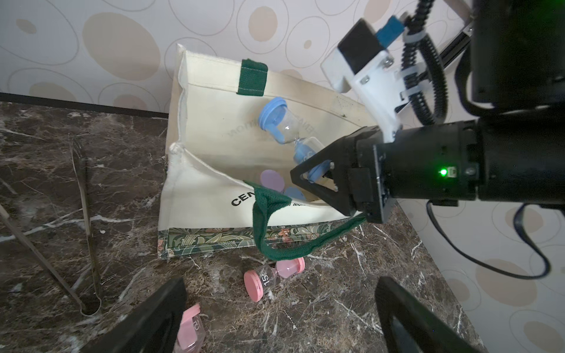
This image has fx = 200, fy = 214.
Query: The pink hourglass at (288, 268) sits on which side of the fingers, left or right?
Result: right
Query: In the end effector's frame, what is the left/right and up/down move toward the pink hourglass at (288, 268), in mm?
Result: right by 14 millimetres, then down by 195 millimetres
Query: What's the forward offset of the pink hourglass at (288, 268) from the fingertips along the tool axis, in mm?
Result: 171 millimetres
